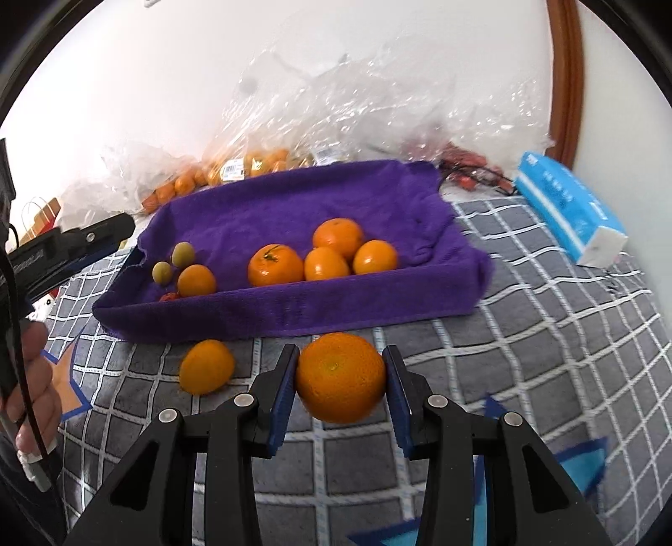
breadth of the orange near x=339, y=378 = 3.6 cm
